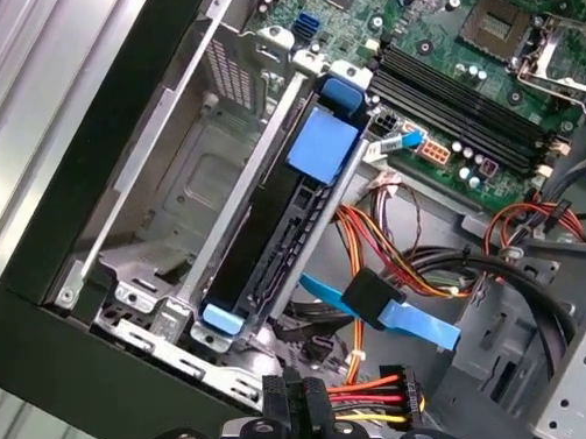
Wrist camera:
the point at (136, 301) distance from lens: 0.19 metres.
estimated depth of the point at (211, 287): 0.20 metres.
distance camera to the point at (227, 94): 0.32 metres.
